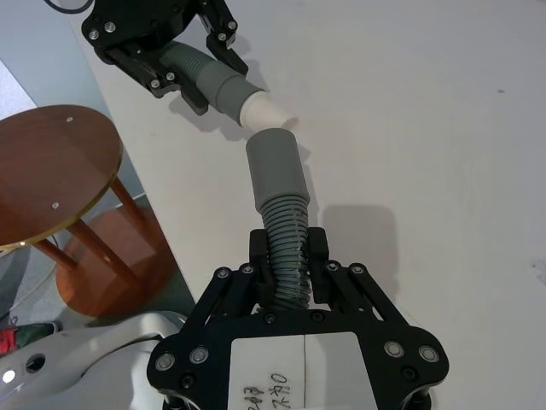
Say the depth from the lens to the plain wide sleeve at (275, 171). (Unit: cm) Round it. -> 17 centimeters
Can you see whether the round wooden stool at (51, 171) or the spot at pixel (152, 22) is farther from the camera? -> the round wooden stool at (51, 171)
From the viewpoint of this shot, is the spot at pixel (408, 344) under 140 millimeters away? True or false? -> true
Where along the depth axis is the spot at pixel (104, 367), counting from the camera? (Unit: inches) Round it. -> 17 inches
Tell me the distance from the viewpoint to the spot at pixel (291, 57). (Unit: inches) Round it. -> 14 inches
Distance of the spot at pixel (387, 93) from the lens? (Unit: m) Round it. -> 0.31 meters
